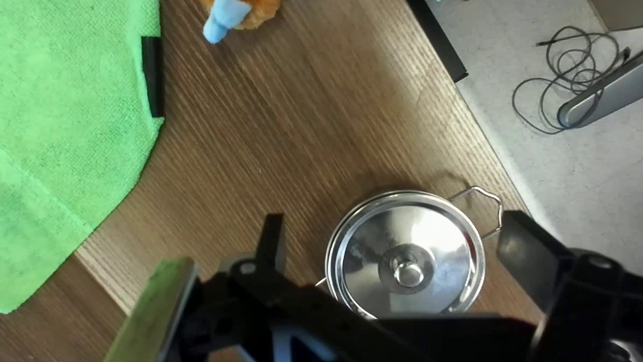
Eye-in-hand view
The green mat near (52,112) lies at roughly 26 cm from the camera.
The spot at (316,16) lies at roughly 25 cm from the camera.
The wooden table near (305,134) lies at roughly 27 cm from the camera.
